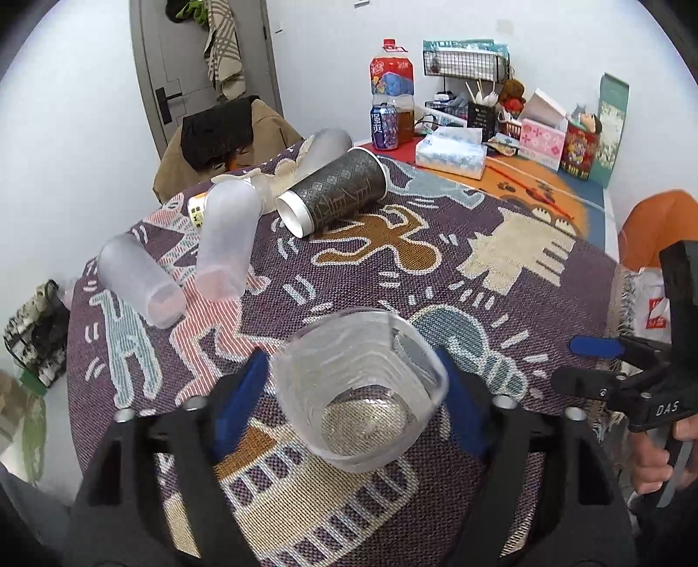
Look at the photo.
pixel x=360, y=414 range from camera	18.5 centimetres.
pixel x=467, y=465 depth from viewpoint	14.6 centimetres.
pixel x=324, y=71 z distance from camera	116.1 centimetres.
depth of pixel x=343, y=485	14.6 centimetres.
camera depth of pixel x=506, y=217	34.8 centimetres.
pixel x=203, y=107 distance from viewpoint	122.0 centimetres.
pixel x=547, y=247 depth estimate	29.8 centimetres.
